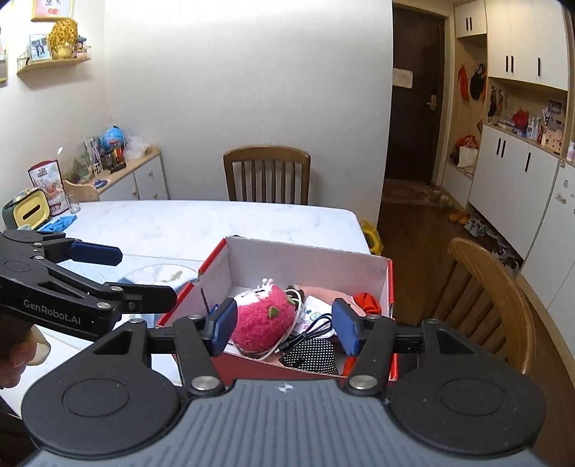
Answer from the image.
Find the depth of the spot at 502,161.
about 1620 millimeters
Quick one: depth of the red shoebox @ 305,258?
about 447 millimeters
The pink plush ball toy @ 262,319 or the spot at 369,206, which one's closer?
the pink plush ball toy @ 262,319
what is distance of the sideboard @ 136,176 to the camera
about 1226 millimeters
Distance between the red shoebox @ 305,258 and the sideboard @ 136,176 please
about 1185 millimeters
What's the z-distance of the spot at 386,92 from the camera?
about 1183 millimeters
which is nearer, the spot at 143,181 or the black dotted pouch @ 312,354
the black dotted pouch @ 312,354
